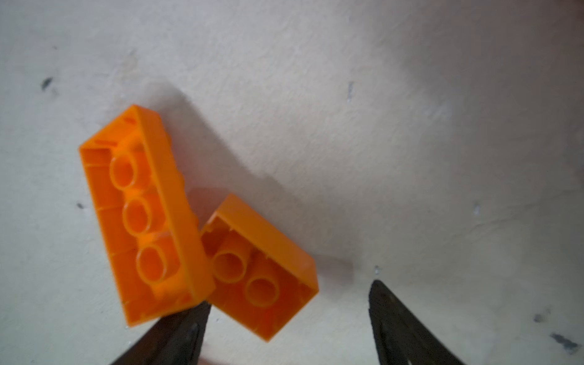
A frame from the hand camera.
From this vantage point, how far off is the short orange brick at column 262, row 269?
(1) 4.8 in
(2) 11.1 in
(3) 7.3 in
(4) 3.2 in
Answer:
4
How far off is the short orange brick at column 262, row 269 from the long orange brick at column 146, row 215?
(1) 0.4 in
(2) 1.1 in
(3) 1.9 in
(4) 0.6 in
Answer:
3
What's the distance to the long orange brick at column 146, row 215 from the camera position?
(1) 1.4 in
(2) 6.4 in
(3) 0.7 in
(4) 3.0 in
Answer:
4
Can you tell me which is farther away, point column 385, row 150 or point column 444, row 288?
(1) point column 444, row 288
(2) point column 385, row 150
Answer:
1
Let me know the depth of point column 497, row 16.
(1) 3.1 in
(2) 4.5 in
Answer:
1
